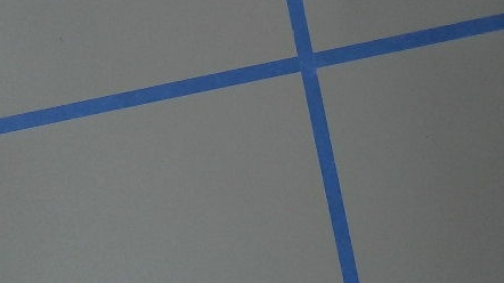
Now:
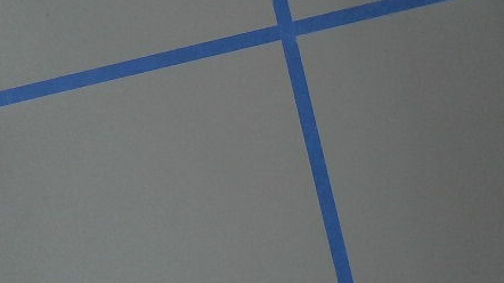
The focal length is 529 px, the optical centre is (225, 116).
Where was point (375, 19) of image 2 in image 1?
[396, 53]
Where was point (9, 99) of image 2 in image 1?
[20, 125]
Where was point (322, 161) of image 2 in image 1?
[338, 195]
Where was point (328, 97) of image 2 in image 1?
[346, 130]
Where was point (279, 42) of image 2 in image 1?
[299, 74]
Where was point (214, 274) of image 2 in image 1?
out of view
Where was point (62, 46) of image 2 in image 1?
[75, 71]
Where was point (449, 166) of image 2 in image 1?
[465, 202]
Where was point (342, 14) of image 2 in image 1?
[363, 46]
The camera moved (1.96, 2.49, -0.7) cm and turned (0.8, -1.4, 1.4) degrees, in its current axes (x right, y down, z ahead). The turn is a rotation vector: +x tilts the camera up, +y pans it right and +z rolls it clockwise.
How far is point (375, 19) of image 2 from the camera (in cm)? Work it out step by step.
In image 1: (396, 53)
Lens distortion: small
Without the rotation = (396, 53) rotated by (-0.8, 1.4, -1.4) degrees = (409, 56)
Shift in y = 56 − 19 = 37 px
Pixels from centre = 56 − 116 = -60 px
Depth = (focal length × move down − pixels from centre × move ahead) ÷ shift = (529 × 2.49 − (-60) × (-0.7)) ÷ 37 = (1317.21 − 42) ÷ 37 = 1275.21 ÷ 37 = 34.5 cm
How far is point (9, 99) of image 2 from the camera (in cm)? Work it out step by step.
In image 1: (20, 125)
Lens distortion: small
Without the rotation = (20, 125) rotated by (-0.8, 1.4, -1.4) degrees = (35, 137)
Shift in y = 137 − 99 = 38 px
Pixels from centre = 137 − 116 = 21 px
Depth = (focal length × move down − pixels from centre × move ahead) ÷ shift = (529 × 2.49 − 21 × (-0.7)) ÷ 38 = (1317.21 − (-14.7)) ÷ 38 = 1331.91 ÷ 38 = 35.1 cm
